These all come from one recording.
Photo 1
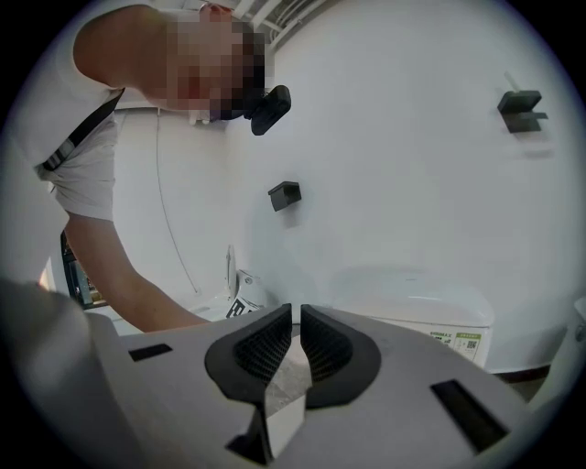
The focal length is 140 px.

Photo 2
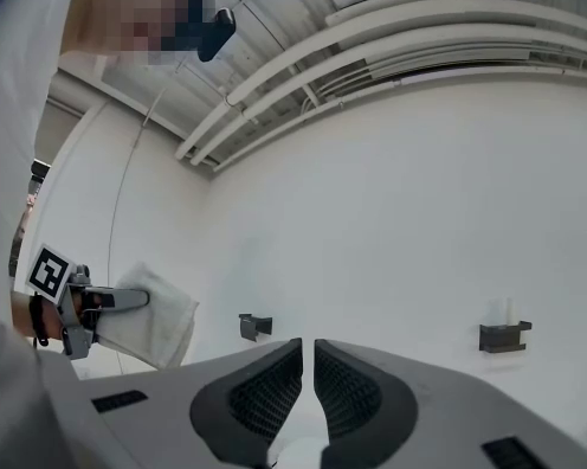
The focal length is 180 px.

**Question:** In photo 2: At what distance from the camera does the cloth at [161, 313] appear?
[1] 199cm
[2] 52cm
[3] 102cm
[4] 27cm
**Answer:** [4] 27cm

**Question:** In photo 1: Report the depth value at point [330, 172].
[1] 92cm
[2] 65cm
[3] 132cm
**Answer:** [2] 65cm

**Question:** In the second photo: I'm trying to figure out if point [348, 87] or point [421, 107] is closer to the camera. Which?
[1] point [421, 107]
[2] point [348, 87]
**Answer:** [1] point [421, 107]

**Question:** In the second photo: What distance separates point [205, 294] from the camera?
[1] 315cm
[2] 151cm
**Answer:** [2] 151cm

